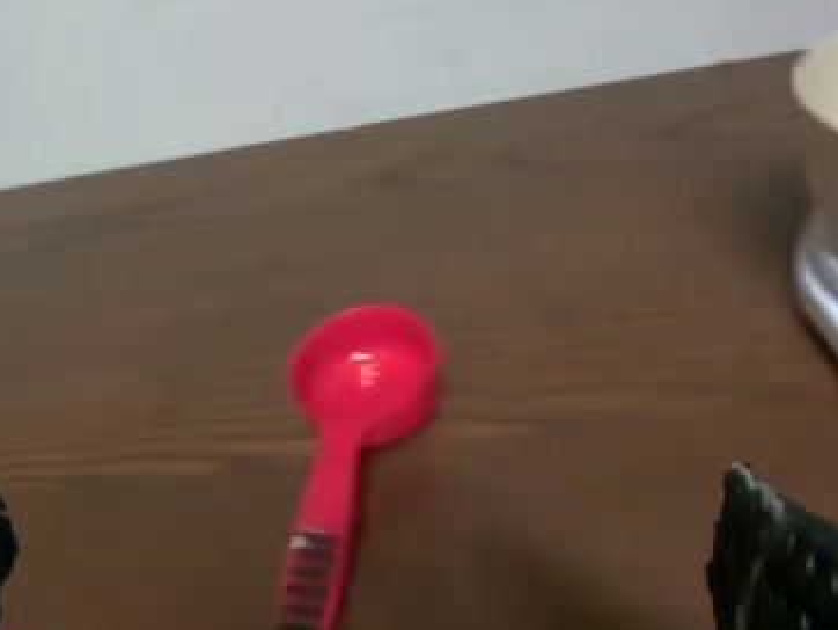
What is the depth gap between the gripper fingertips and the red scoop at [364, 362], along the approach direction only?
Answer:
217 millimeters
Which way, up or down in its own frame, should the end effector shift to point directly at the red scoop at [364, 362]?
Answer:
down
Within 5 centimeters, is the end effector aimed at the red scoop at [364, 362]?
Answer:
no
